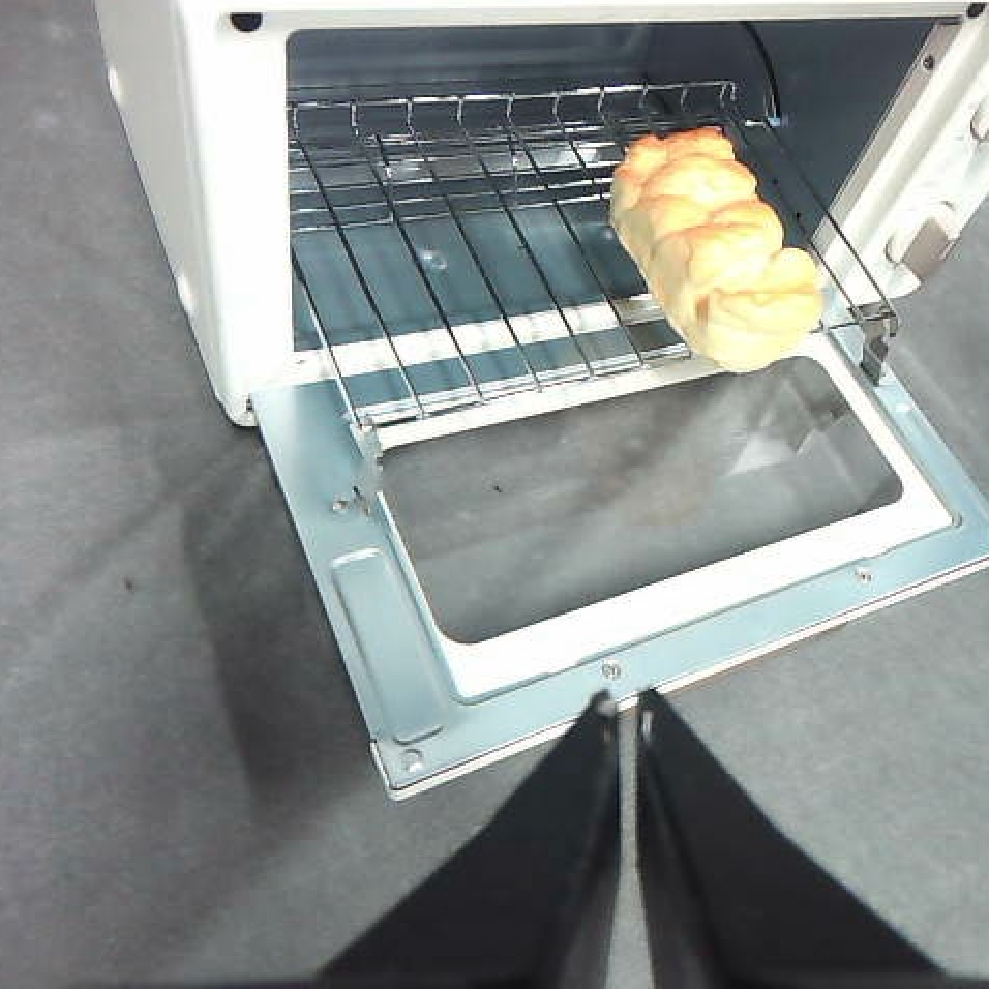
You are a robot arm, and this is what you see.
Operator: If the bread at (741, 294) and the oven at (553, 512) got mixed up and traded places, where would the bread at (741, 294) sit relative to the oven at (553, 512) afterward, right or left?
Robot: left
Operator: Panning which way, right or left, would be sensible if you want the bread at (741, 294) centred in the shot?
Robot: right
